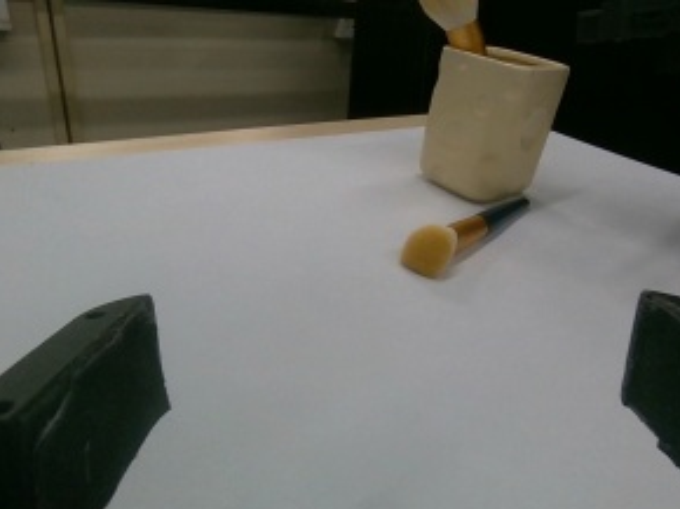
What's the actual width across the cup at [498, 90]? It's about 96mm across.
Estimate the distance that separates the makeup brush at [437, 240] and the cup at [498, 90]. That's roughly 144mm.
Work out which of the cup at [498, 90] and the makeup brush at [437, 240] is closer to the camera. Should be the makeup brush.
